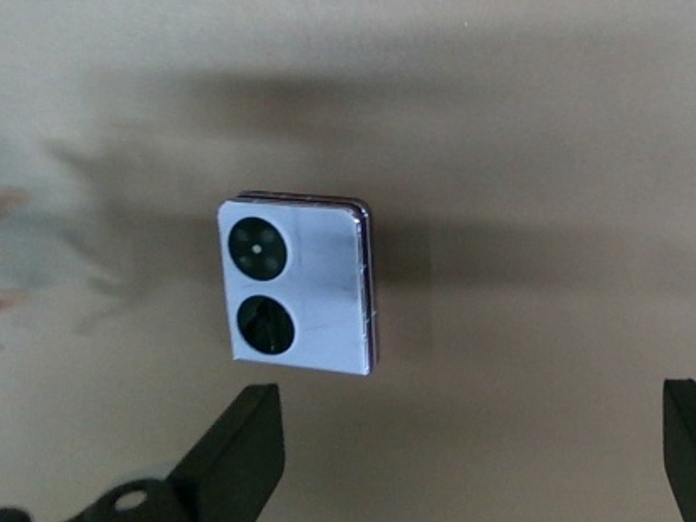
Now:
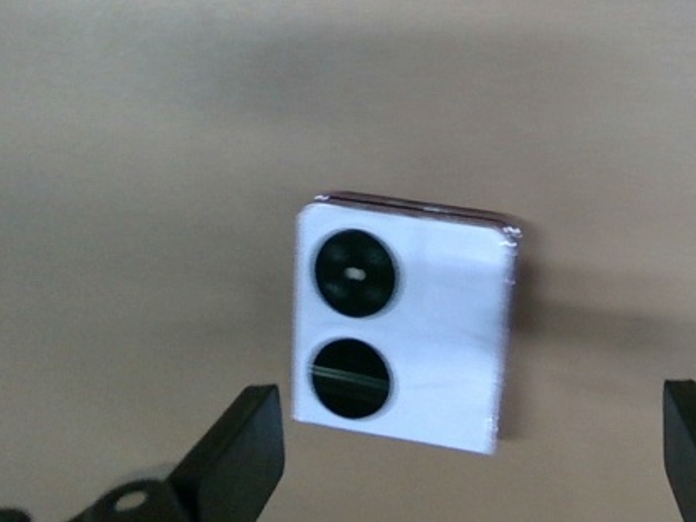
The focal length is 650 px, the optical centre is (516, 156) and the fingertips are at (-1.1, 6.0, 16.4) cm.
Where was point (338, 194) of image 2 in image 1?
[245, 193]
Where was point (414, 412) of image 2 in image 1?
[310, 347]
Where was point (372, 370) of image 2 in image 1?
[278, 318]
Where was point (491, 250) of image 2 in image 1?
[347, 225]
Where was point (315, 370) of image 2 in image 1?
[241, 321]
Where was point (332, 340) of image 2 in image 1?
[248, 298]
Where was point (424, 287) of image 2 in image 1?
[303, 255]
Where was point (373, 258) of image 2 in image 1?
[267, 237]
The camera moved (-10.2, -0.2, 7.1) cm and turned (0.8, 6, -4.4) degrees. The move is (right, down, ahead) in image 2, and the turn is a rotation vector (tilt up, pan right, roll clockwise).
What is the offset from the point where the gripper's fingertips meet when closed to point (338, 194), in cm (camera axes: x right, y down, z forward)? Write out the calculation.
In image 1: (245, 193)
Lens distortion: small
With the camera's turn undone = (245, 193) rotated by (-0.8, -6, 4.4) degrees = (158, 180)
Shift in x = 158 - 338 = -180 px
Pixels from centre = 158 - 516 = -358 px
Depth = (focal length * move right - pixels from centre * move ahead) / shift = (650 * (-10.2) - (-358) * 7.1) / (-180) = (-6630 - (-2541.8)) / (-180) = -4088.2 / (-180) = 22.7 cm
Right of the camera = (x - centre x) * depth / focal length = (338 - 516) * 22.7 / 650 = -6.2 cm
Down from the camera = (y - centre y) * depth / focal length = (194 - 156) * 22.7 / 650 = 1.3 cm
From the fingertips = (right, down, depth) - fingertips = (-6.2, 1.3, 22.7) - (-1.1, 6.0, 16.4) = (-5.1, -4.7, 6.3) cm
Is that point where the fingertips would close? no
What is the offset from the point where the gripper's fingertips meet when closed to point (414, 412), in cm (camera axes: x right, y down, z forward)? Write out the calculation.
In image 1: (310, 347)
Lens distortion: small
With the camera's turn undone = (310, 347) rotated by (-0.8, -6, 4.4) degrees = (216, 345)
Shift in x = 216 - 414 = -198 px
Pixels from centre = 216 - 516 = -300 px
Depth = (focal length * move right - pixels from centre * move ahead) / shift = (650 * (-10.2) - (-300) * 7.1) / (-198) = (-6630 - (-2130)) / (-198) = -4500 / (-198) = 22.7 cm
Right of the camera = (x - centre x) * depth / focal length = (414 - 516) * 22.7 / 650 = -3.6 cm
Down from the camera = (y - centre y) * depth / focal length = (412 - 156) * 22.7 / 650 = 8.9 cm
From the fingertips = (right, down, depth) - fingertips = (-3.6, 8.9, 22.7) - (-1.1, 6.0, 16.4) = (-2.5, 2.9, 6.3) cm
Is that point where the fingertips would close? no
